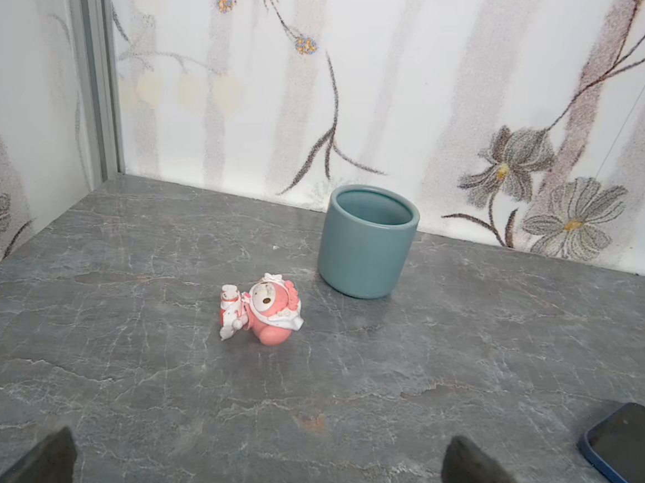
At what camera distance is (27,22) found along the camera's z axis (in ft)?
1.036

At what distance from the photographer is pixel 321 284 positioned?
353 millimetres

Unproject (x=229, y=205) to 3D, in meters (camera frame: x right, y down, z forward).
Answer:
(-0.114, -0.041, 0.437)

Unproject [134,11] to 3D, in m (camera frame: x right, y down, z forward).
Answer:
(-0.219, -0.252, 0.401)

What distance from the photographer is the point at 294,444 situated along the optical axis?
22.4 centimetres

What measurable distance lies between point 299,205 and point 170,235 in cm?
20.0

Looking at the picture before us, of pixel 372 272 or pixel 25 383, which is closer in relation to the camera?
pixel 25 383

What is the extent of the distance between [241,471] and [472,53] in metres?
0.436

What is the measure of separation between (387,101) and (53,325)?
1.323 feet

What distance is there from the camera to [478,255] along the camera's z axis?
18.03 inches

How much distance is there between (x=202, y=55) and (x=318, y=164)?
0.190 meters

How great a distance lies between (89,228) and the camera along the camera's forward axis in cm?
34.5

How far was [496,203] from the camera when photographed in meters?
0.512

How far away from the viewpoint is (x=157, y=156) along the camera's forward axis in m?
0.483

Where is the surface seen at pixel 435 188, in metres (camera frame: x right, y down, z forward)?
(0.136, -0.063, 0.504)

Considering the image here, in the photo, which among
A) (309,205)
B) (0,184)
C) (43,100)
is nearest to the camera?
(0,184)

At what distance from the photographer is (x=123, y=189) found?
0.421 metres

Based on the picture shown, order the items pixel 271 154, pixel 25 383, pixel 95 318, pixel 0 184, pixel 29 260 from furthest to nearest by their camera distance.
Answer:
pixel 271 154, pixel 0 184, pixel 29 260, pixel 95 318, pixel 25 383

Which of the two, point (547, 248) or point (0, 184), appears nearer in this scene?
point (0, 184)

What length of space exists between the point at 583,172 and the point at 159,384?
0.507 m

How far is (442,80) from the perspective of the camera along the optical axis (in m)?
0.448

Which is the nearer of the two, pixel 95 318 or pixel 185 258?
pixel 95 318

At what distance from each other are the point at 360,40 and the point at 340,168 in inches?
5.49
